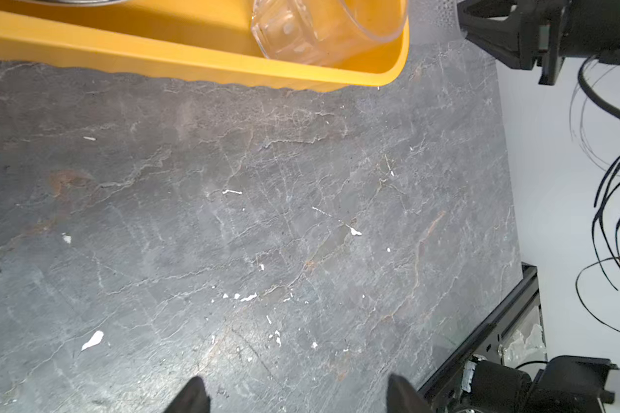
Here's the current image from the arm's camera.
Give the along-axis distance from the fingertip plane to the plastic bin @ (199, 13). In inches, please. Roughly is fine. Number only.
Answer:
8
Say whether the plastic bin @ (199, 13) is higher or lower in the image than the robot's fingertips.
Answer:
higher
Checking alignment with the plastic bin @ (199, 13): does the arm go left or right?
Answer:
left
